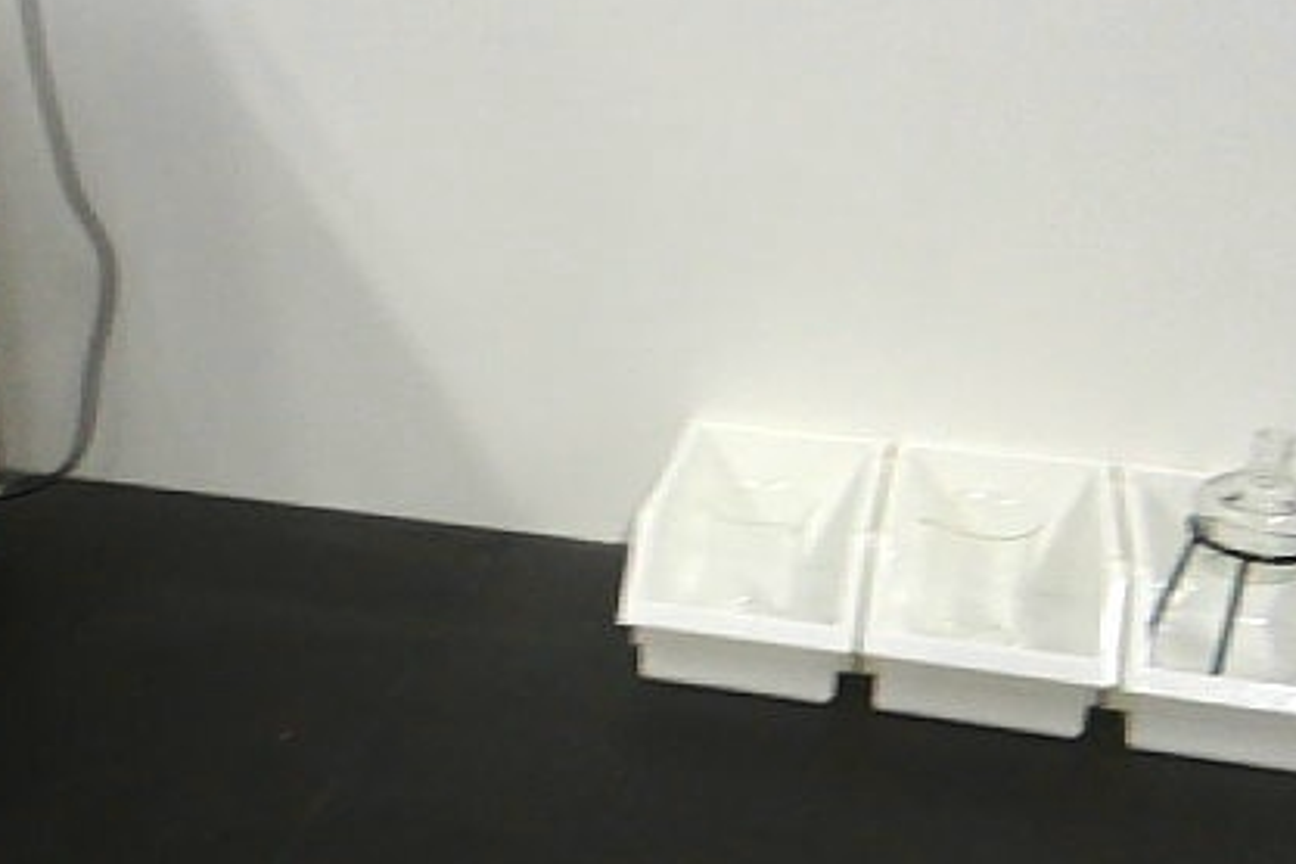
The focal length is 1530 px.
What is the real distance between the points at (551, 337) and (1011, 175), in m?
0.378
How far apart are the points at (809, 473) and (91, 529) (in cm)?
58.5
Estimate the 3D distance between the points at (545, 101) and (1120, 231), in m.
0.439
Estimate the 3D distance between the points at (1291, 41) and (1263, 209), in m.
0.111
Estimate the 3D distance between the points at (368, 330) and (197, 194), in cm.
18.5
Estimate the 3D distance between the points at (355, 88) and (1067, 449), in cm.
62.7
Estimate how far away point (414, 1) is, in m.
1.185
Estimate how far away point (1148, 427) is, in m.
1.144
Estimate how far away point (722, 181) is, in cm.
116.0
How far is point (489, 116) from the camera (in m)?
1.203
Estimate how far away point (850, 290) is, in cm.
116.3
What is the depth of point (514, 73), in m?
1.183
